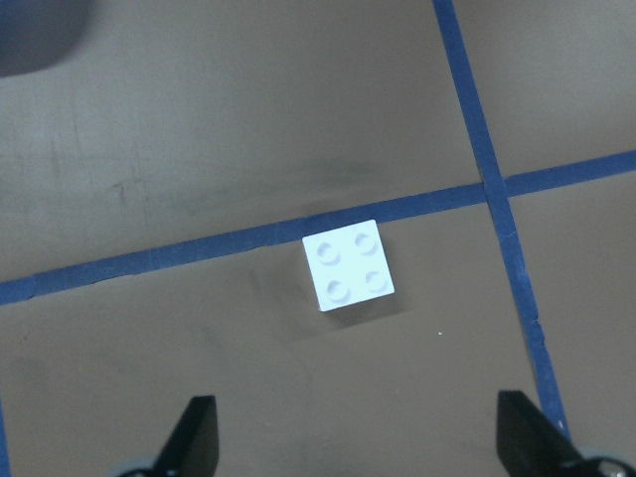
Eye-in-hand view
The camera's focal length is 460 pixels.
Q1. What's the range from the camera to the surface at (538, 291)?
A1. ~21.4cm.

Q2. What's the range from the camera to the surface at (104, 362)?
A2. ~20.0cm.

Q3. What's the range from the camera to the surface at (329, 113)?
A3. ~22.0cm.

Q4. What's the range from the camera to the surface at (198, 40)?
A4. ~22.1cm.

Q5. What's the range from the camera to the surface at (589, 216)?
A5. ~21.9cm.

